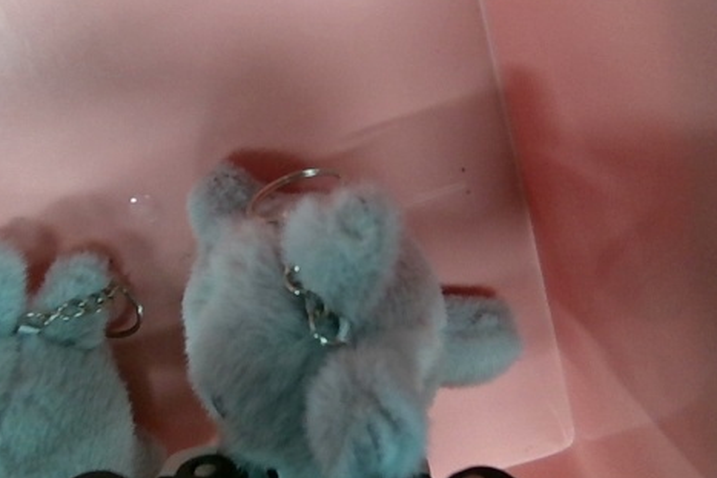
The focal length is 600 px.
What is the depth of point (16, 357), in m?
0.158
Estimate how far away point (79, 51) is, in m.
0.157
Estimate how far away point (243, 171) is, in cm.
17.1
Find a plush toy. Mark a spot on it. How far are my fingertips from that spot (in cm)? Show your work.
Where the fingertips would meet: pixel (303, 420), depth ≈ 16.4 cm
Plush toy: pixel (327, 335), depth ≈ 11.7 cm
Forward = object depth - fingertip depth = 11.7 - 16.4 = -4.7 cm
Right of the fingertips ≈ 0.8 cm
Down from the fingertips ≈ -3.4 cm
Straight-line distance = √(forward² + right² + down²) = √((-4.7)² + 0.8² + (-3.4)²) = 5.9 cm
